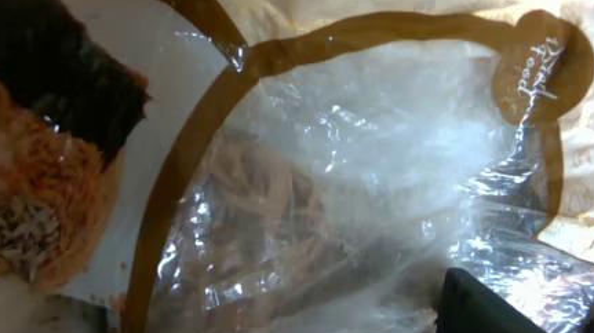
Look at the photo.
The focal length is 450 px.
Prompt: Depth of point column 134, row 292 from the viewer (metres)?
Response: Somewhere near 0.086 metres.

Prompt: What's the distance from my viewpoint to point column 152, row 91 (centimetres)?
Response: Looks like 7.9 centimetres.

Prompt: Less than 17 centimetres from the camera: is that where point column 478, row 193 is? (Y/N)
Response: Y

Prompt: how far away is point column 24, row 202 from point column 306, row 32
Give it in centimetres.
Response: Approximately 5.7 centimetres.

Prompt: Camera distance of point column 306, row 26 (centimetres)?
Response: It's about 8.2 centimetres away.

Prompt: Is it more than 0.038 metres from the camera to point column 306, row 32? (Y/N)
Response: Y

